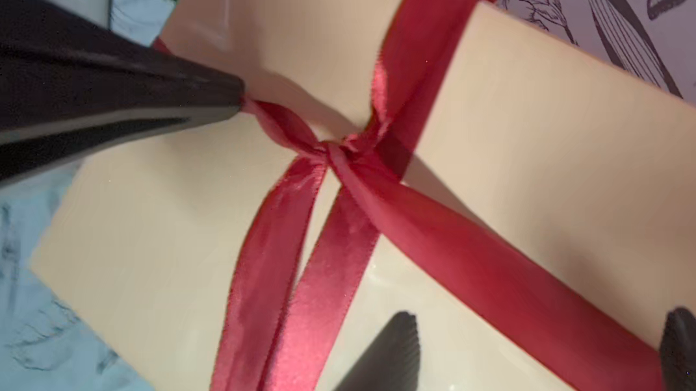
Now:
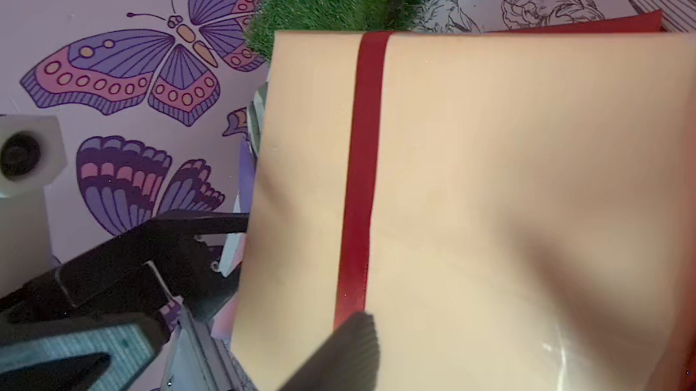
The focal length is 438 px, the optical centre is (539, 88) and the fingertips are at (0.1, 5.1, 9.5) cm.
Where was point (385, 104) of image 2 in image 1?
[455, 65]
